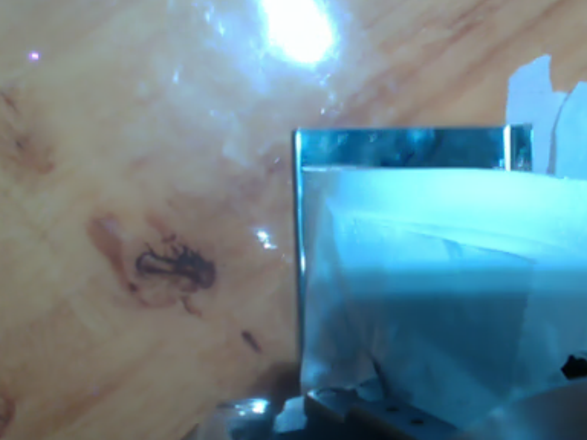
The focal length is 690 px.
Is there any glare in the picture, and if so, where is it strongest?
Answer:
Yes, there is a strong bright glare near the top centre of the picture.
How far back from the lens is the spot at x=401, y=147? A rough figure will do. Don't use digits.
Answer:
two hundred ninety-four millimetres
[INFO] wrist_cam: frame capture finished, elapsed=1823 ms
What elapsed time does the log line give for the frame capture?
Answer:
1823 ms
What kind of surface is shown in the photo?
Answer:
It is a glossy, light brown wood surface with visible grain and a dark knot.
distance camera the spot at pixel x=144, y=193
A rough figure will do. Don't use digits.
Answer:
three hundred three millimetres
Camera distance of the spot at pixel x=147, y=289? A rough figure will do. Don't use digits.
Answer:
three hundred seven millimetres
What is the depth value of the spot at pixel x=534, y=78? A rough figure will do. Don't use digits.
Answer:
two hundred ninety-six millimetres
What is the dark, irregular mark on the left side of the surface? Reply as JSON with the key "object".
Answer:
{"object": "wood knot"}
